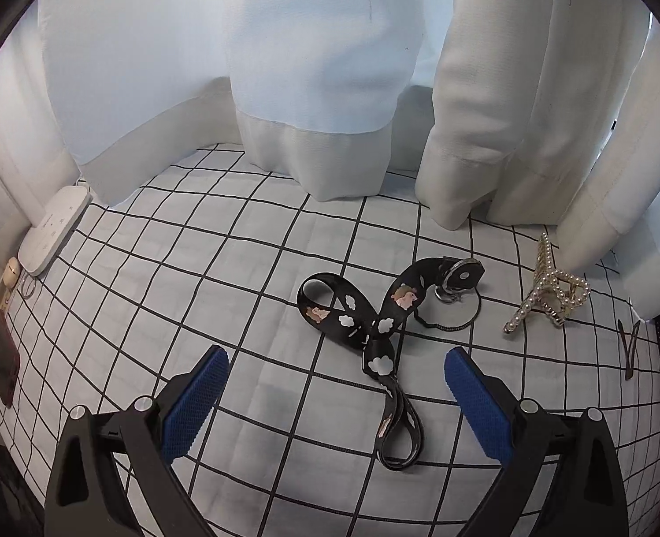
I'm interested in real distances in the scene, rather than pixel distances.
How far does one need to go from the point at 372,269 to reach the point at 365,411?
9.3cm

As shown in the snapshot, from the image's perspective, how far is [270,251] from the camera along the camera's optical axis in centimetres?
19.1

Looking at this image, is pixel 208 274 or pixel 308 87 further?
pixel 208 274

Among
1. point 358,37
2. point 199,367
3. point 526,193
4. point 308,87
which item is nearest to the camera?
point 199,367

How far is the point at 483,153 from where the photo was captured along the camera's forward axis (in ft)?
0.481

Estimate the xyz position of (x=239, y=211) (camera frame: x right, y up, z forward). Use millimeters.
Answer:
(-75, 47, 213)

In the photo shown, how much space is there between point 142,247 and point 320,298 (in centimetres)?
16.4

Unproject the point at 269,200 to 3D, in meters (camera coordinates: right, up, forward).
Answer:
(-0.050, 0.057, 0.219)

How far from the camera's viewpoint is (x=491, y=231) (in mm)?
205

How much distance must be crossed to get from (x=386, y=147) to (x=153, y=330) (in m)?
0.218

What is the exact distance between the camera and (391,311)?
0.135m

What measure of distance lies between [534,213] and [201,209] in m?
0.298

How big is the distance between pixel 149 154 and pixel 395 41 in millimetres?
257

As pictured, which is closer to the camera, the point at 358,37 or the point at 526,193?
the point at 358,37

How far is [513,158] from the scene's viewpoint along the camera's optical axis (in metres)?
0.156

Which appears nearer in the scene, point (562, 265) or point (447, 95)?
point (447, 95)

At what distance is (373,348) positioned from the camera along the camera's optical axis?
0.135m

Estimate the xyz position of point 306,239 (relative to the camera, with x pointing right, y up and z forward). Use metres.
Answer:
(-0.017, 0.021, 0.197)

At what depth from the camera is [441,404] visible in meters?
0.134

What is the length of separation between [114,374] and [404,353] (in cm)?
20.2

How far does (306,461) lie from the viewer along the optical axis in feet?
0.392

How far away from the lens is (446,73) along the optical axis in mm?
121

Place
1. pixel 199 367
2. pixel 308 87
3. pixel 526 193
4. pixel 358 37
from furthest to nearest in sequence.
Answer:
pixel 526 193 → pixel 308 87 → pixel 358 37 → pixel 199 367
